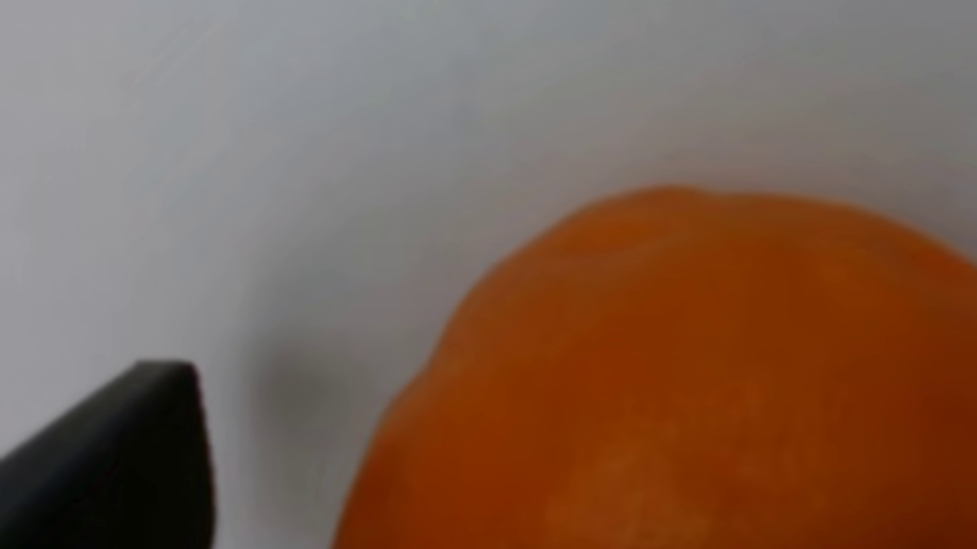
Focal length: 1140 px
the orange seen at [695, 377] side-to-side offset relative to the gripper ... 0.2 cm right.
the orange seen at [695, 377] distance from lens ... 8.5 cm.
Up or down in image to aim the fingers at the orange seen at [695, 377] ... Up.
